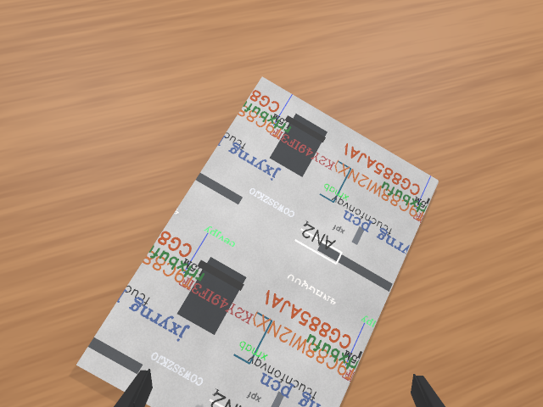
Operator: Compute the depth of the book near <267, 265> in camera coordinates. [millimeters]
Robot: Looks like 217 millimeters.
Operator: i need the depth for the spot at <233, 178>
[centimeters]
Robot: Maybe 22.5 centimeters.
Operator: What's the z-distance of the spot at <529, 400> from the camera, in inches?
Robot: It's roughly 9.2 inches from the lens.
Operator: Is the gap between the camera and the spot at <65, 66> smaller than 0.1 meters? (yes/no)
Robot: no
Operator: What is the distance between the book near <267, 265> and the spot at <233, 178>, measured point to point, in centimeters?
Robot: Estimated: 5.5 centimeters.
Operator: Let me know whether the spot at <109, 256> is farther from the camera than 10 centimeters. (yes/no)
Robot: yes
